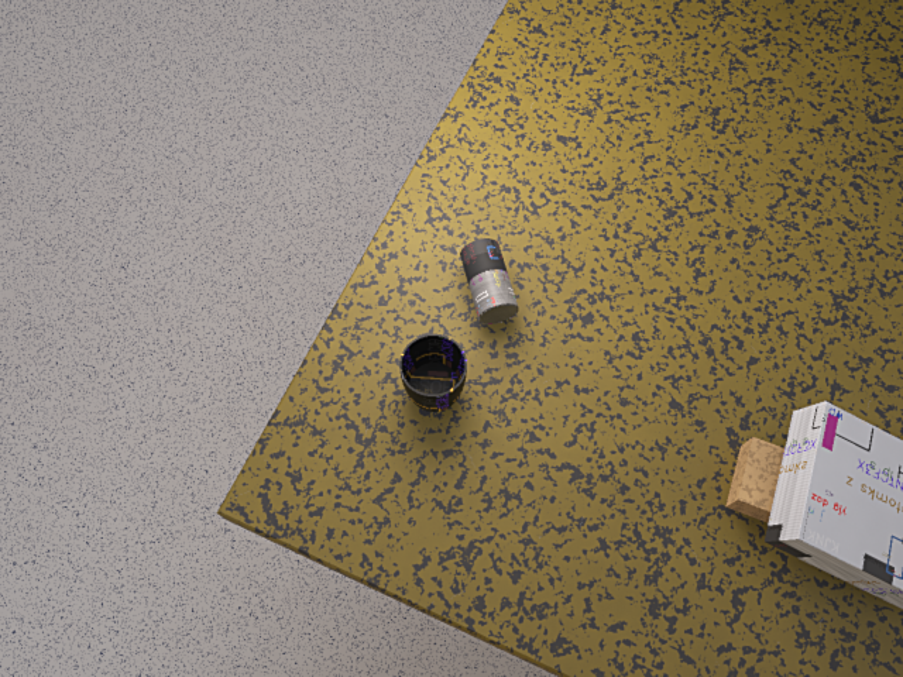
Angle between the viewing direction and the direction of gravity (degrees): 25
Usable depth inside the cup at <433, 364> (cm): 4.3
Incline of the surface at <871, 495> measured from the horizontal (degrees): 16
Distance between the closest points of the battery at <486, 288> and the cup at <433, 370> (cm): 3.8
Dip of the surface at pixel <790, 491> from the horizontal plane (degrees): 74
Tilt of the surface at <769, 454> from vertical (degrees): 90
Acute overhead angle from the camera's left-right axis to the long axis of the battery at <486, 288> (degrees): 76
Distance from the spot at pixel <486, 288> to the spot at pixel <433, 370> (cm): 7.6
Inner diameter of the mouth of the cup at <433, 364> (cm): 4.6
